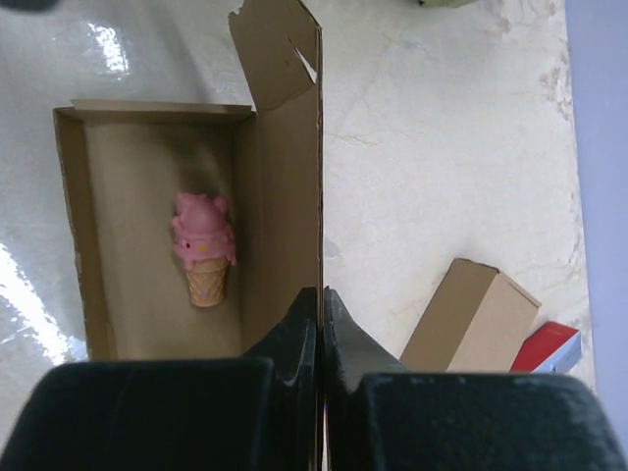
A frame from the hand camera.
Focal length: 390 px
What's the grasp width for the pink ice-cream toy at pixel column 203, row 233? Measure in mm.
37 millimeters

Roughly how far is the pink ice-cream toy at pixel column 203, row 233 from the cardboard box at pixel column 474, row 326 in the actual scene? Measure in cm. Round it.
26 centimeters

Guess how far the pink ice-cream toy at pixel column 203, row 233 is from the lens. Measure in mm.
238 millimeters

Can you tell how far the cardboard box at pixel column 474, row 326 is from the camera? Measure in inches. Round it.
14 inches

